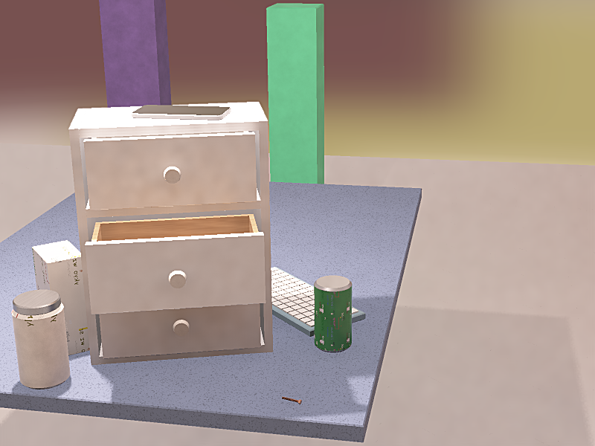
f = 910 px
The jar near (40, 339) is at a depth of 4.7 feet.
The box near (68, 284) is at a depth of 5.1 feet.
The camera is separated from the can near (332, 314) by 5.1 feet.
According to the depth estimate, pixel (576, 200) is 16.7 feet from the camera.
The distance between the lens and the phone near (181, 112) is 4.9 feet.
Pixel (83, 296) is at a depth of 5.2 feet.
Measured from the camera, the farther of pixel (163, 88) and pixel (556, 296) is pixel (556, 296).
